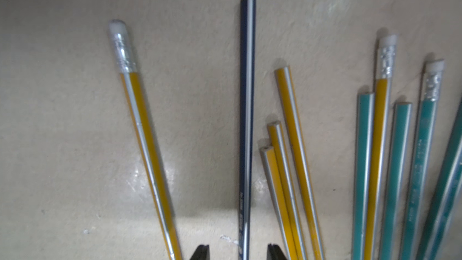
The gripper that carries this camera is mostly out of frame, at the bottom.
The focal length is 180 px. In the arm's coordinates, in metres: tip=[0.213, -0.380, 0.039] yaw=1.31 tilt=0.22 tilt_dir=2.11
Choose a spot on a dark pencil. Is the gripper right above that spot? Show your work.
Dark pencil: pixel (247, 133)
Spot straight below the gripper: (235, 228)
Offset right in the picture ≈ 0.007 m
Offset up in the picture ≈ 0.056 m
Picture right, in the arm's axes = (cos(yaw), sin(yaw)) = (cos(1.31), sin(1.31)) = (0.258, 0.966)
Picture up, in the arm's axes = (-sin(yaw), cos(yaw)) = (-0.966, 0.258)
Move = offset right × picture right + offset up × picture up = 0.007 × (0.258, 0.966) + 0.056 × (-0.966, 0.258) = (-0.052, 0.021) m
New position = tip + move = (0.213, -0.380) + (-0.052, 0.021) = (0.161, -0.359) m
Distance to move = √((-0.052)² + 0.021²) = 0.056 m
Lined up (within 0.02 m)? 0.056 ≥ 0.02, so no
